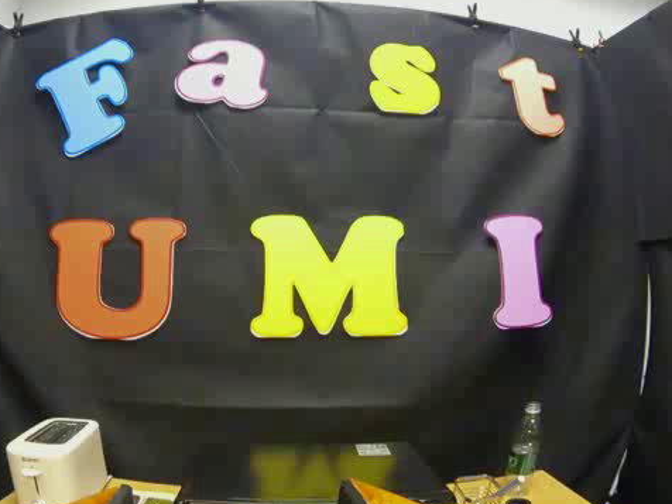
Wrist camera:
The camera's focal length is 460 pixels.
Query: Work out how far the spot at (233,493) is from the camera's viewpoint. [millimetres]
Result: Estimated at 406 mm.
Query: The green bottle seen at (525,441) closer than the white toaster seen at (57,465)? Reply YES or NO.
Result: NO
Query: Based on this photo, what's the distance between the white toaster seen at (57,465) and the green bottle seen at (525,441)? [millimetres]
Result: 762 mm or so.
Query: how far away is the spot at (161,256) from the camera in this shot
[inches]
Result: I'd say 34.2 in.
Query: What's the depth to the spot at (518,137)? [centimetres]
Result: It's 102.6 cm away.
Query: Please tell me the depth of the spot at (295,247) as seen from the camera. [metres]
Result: Approximately 0.914 m.
